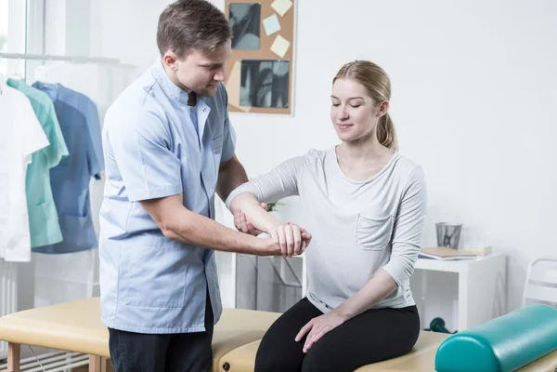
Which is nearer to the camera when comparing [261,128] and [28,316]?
[28,316]

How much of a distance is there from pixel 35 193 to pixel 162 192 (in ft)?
5.74

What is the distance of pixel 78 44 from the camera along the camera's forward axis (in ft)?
13.7

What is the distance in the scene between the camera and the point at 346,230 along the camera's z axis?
2.07 m

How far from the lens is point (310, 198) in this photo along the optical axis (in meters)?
2.15

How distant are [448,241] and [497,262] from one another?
0.71 ft

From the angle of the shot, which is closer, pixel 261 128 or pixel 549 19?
pixel 549 19

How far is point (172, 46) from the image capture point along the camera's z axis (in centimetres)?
188

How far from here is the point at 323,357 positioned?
74.9 inches

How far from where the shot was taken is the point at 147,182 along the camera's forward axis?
1873 millimetres

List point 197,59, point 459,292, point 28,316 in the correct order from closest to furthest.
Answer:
point 197,59
point 28,316
point 459,292

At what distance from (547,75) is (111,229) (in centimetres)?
214

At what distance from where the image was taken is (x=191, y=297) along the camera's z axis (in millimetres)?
1996

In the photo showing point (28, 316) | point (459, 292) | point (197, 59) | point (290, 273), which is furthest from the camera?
point (290, 273)

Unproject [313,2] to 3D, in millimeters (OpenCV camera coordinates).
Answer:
(164, -864, 3824)

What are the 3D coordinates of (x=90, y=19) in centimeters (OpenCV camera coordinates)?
(-97, -86, 420)

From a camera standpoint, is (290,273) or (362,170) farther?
(290,273)

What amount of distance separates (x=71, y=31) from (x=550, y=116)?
236 centimetres

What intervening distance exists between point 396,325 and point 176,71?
0.84m

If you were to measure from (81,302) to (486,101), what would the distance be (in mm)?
1891

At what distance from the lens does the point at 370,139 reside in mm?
2145

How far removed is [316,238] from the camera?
212 centimetres

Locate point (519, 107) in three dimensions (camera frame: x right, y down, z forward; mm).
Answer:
(1018, -332, 3430)
